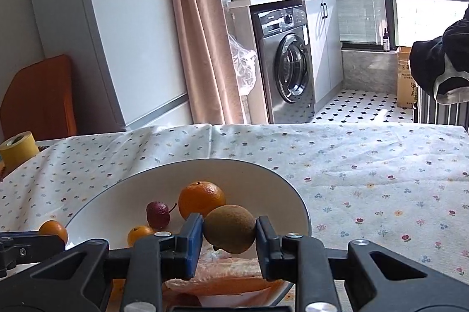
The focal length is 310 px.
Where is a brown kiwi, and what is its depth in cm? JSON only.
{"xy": [230, 224], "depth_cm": 12.4}
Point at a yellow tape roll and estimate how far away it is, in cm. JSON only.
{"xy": [18, 149], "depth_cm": 47.6}
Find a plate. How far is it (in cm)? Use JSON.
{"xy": [253, 186], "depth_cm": 27.3}
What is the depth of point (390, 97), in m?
2.345
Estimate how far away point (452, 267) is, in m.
0.175
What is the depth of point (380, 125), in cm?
39.7
